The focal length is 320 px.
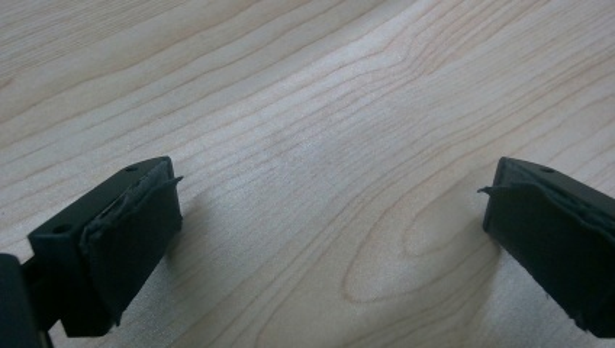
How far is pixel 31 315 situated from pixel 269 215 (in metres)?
0.062

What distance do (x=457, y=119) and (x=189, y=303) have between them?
0.109 meters

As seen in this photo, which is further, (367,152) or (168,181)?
(367,152)

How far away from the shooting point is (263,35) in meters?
0.125

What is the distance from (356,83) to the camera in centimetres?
11.8

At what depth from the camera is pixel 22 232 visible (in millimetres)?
99

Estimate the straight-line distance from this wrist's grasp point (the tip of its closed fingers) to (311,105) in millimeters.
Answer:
29

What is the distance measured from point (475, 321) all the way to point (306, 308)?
0.050 meters

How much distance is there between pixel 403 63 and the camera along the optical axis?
12.2 cm

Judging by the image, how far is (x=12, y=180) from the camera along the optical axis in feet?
0.343

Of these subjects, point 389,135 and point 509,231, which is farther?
point 389,135

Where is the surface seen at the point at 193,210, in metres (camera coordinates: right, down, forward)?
(-0.037, 0.012, 0.102)

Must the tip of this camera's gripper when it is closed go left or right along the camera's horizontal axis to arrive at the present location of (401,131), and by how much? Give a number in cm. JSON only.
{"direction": "right", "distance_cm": 2.3}

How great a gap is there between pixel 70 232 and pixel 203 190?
0.052 m

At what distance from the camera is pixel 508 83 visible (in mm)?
119

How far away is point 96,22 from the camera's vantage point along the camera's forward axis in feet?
0.416

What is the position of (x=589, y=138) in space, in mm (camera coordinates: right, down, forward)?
(101, -13, 112)

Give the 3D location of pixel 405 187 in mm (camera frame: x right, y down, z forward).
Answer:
(33, 4, 105)

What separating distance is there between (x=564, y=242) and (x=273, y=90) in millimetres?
95

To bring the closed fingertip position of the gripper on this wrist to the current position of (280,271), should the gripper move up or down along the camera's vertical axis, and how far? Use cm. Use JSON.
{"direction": "down", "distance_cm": 2.8}

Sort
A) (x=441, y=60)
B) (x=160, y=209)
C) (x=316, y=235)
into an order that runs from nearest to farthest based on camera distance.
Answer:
(x=160, y=209) → (x=316, y=235) → (x=441, y=60)

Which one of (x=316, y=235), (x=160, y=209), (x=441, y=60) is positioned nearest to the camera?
(x=160, y=209)

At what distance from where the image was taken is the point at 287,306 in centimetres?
9.3

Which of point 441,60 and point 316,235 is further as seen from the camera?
point 441,60

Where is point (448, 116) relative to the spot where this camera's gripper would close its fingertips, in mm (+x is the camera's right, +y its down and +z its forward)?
(41, -23, 3)

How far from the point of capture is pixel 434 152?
0.109 meters

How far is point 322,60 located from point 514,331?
0.110 m
